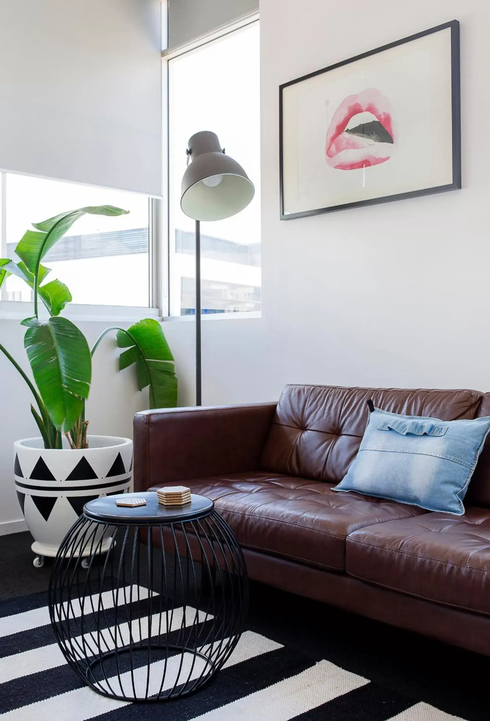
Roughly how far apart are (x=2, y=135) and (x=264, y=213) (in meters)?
1.36

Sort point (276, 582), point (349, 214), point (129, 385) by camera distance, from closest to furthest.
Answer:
point (276, 582)
point (349, 214)
point (129, 385)

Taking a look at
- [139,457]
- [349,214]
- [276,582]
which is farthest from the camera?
[349,214]

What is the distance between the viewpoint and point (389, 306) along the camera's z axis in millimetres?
2898

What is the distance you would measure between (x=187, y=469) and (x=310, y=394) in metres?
0.62

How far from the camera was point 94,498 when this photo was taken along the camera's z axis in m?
2.80

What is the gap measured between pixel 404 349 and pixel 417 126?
3.06ft

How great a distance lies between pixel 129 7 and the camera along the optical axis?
3.89m

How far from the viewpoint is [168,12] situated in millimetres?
4074

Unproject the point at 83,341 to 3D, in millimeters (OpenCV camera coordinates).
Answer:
(-662, -76, 2705)

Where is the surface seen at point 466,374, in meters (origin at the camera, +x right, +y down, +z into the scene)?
(0.89, 0.05, 2.64)

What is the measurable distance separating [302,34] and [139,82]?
115 cm

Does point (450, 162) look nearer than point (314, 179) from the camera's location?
Yes

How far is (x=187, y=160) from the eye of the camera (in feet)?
10.1

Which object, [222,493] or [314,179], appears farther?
[314,179]

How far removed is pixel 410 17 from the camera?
111 inches

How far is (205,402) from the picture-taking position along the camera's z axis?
12.3 ft

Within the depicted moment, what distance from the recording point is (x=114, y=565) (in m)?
2.74

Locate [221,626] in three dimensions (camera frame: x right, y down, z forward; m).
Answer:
(-0.06, 0.71, 1.76)

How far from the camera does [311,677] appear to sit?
1.78 m

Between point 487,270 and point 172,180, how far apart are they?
87.4 inches

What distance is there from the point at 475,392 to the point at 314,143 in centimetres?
148
